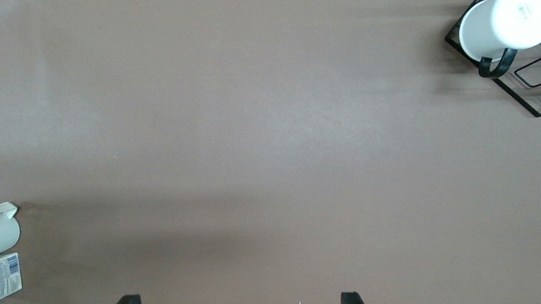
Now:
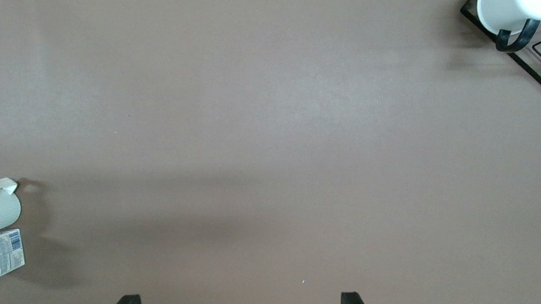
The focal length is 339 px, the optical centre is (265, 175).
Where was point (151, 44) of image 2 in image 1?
[150, 73]
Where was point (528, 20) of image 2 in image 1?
[506, 49]
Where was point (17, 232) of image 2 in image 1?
[16, 255]
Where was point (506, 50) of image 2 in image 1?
[489, 76]
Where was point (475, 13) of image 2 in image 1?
[458, 41]
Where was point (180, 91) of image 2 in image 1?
[178, 117]
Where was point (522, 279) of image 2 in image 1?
[518, 298]
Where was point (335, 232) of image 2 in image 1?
[331, 253]
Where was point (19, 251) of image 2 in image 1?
[17, 275]
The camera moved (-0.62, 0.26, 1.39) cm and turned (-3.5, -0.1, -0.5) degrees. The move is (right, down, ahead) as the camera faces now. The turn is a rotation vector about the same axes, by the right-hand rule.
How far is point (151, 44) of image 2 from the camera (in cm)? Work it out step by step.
Match in image 1: (150, 73)
Lens distortion: small
With the camera's turn undone = (150, 73) rotated by (3.5, 0.1, 0.5) degrees = (149, 49)
Parallax in y = 49 − 44 = 5 px, too small to triangulate
Depth by eye ≈ 58.1 cm
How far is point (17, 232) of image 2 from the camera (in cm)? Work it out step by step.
Match in image 1: (16, 255)
Lens distortion: small
With the camera's turn undone = (16, 255) rotated by (3.5, 0.1, 0.5) degrees = (19, 231)
Parallax in x = 19 − 17 = 2 px, too small to triangulate
Depth by eye ≈ 62.4 cm
